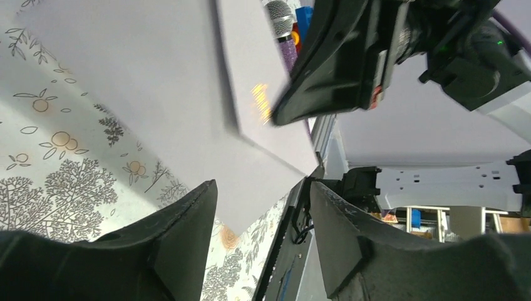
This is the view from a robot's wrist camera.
Q1. What advance is still needed to bring the fingertips level with the envelope at (176,61) (cm)? Reply in plain English.
A1. The envelope at (176,61): 4.9 centimetres.

Q2. The envelope at (176,61): left or right of the hand? Reply in plain English.
A2. Left, I think.

